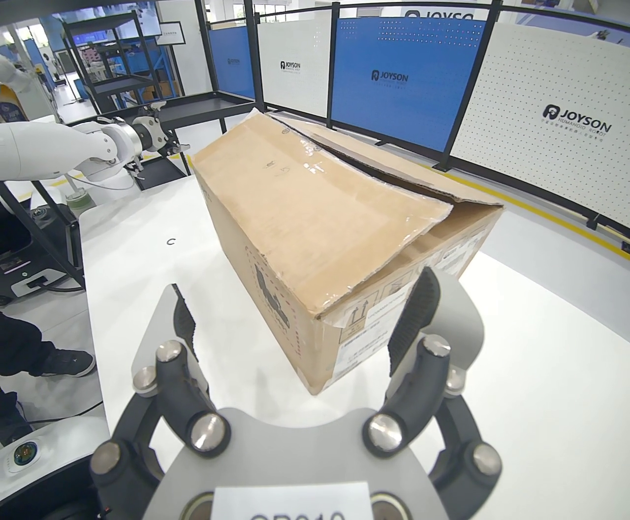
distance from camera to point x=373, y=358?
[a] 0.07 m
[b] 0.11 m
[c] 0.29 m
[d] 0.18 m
[c]
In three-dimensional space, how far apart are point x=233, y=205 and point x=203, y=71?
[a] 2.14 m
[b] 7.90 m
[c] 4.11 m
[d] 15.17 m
[c]
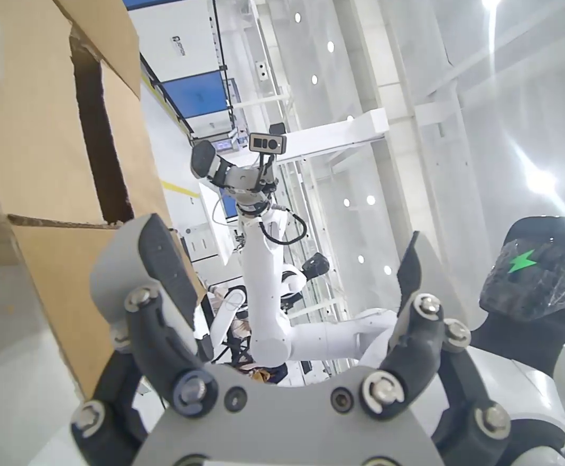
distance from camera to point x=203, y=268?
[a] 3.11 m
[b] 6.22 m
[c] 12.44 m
[a]
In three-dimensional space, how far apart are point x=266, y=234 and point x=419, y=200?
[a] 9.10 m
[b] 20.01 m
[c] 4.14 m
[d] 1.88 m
[c]
